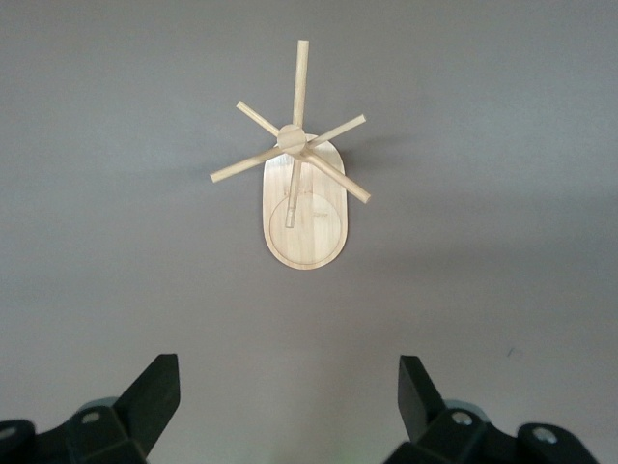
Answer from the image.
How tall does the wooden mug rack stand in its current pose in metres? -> approx. 0.284 meters
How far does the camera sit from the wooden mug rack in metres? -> approx. 0.598 meters
